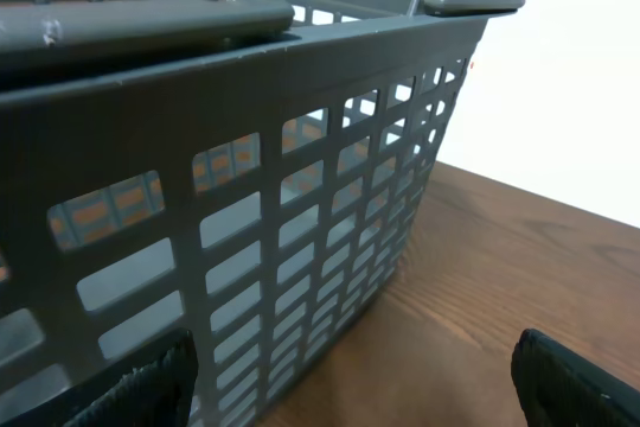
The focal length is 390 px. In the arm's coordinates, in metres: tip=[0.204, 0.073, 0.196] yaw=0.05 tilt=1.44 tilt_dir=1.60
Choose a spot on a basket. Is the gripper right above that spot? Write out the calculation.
Basket: pixel (266, 225)
Spot straight below the gripper: below the picture
Offset right in the picture: about -0.031 m
Offset up in the picture: about 0.060 m
Picture right, in the arm's axes = (cos(yaw), sin(yaw)) = (cos(0.05), sin(0.05)) = (0.999, 0.050)
Picture up, in the arm's axes = (-sin(yaw), cos(yaw)) = (-0.050, 0.999)
Move = offset right * picture right + offset up * picture up = -0.031 * (0.999, 0.050) + 0.060 * (-0.050, 0.999) = (-0.034, 0.058) m
Goal = tip + move = (0.204, 0.073) + (-0.034, 0.058) = (0.170, 0.131) m
Length of the move = sqrt((-0.034)^2 + 0.058^2) = 0.067 m
Lined up (within 0.02 m)? 0.067 >= 0.02, so no
